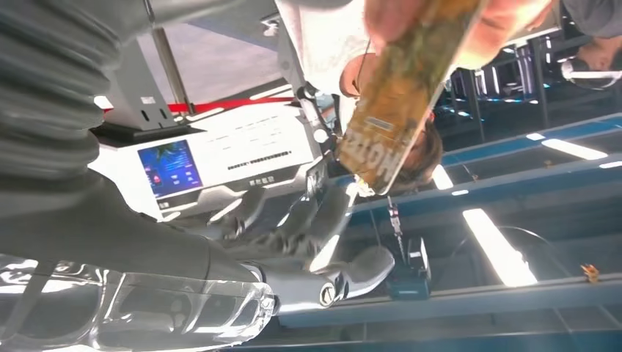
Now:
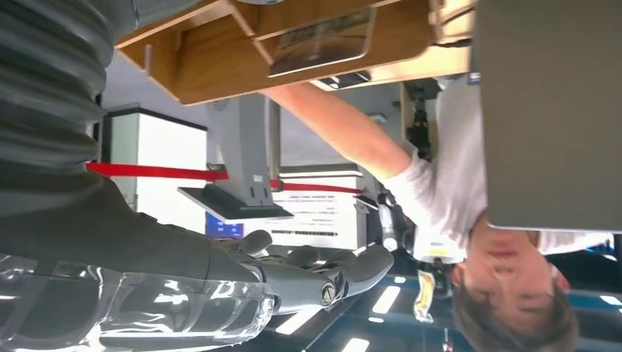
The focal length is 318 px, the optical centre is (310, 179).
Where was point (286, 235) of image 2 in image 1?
[242, 167]
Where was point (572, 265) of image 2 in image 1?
[502, 115]
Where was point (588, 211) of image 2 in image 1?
out of view
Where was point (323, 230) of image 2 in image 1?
[276, 152]
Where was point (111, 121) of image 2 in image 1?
out of view
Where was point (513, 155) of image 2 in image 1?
out of view
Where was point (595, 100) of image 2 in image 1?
out of view
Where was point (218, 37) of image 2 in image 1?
out of view
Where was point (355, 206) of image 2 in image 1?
[298, 118]
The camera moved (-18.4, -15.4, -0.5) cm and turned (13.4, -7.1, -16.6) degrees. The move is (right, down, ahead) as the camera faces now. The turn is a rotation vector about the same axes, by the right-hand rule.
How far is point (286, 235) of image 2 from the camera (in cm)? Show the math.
In image 1: (242, 167)
Lens distortion: small
Without the rotation = (242, 167) rotated by (-13.4, 7.1, 16.6) degrees = (277, 227)
Disparity in x = 277 - 286 = -9 px, too small to triangulate
Estimated depth ≈ 600.7 cm
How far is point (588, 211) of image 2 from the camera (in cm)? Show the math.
In image 1: out of view, so can't triangulate
Estimated depth ≈ 21.5 cm
